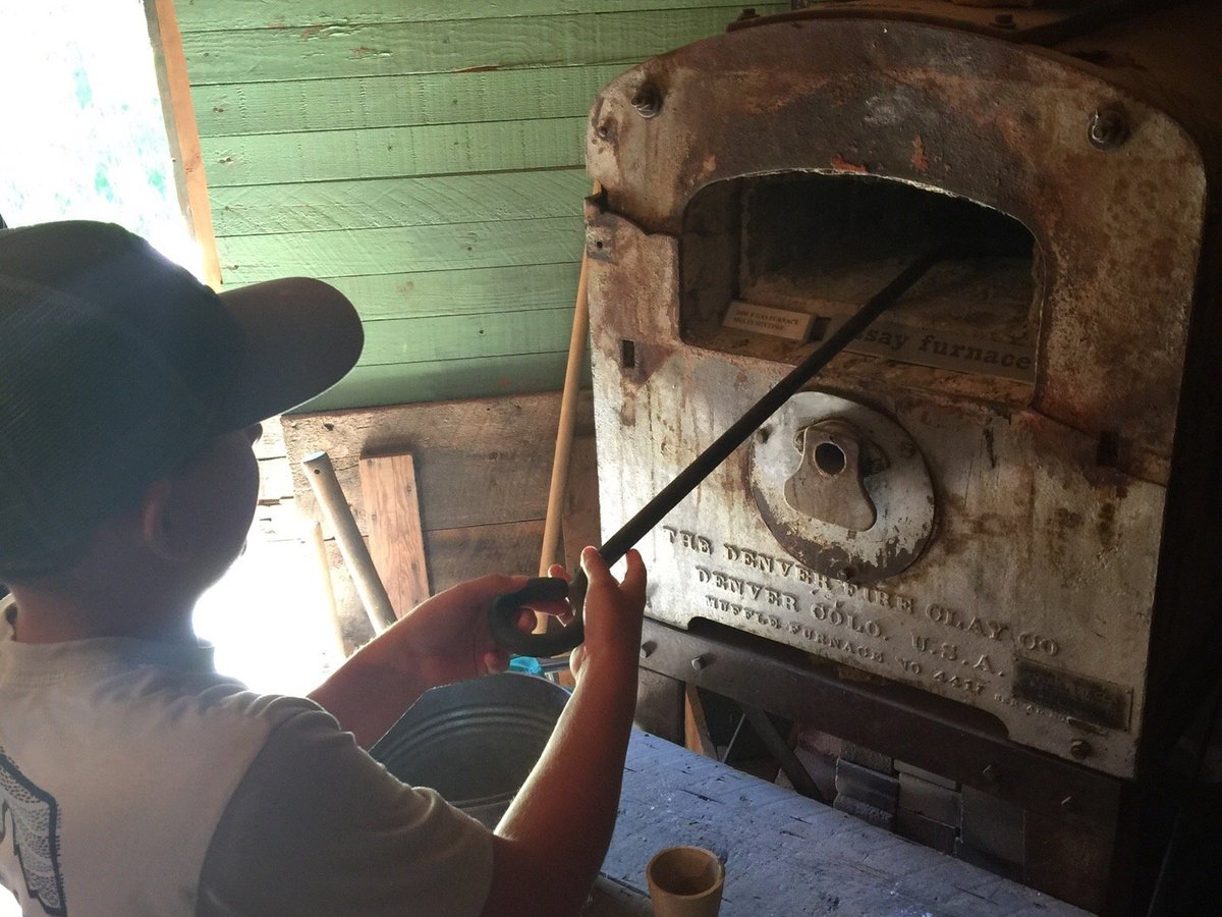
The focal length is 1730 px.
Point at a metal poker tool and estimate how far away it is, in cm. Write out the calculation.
Pixel: (682, 483)
Opposite edges: (502, 648), (957, 252)
Apparent size = √((957 - 502)² + (648 - 252)²) = 603 px
Real size ≈ 60.1 cm
Distance from the camera = focal length × real size / apparent size = 1730 × 60.1 / 603 = 172.4 cm
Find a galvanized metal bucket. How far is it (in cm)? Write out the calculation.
Pixel: (475, 741)
Opposite edges: (391, 772), (567, 697)
Apparent size = √((567 - 391)² + (772 - 697)²) = 191 px
Real size ≈ 23.9 cm
Distance from the camera = focal length × real size / apparent size = 1730 × 23.9 / 191 = 216.5 cm
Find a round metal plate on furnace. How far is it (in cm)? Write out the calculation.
Pixel: (841, 487)
Opposite edges: (775, 416), (909, 562)
Apparent size = √((909 - 775)² + (562 - 416)²) = 198 px
Real size ≈ 21.9 cm
Distance from the camera = focal length × real size / apparent size = 1730 × 21.9 / 198 = 191.3 cm
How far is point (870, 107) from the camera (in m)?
1.779
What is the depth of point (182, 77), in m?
2.901
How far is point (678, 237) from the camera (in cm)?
195.8
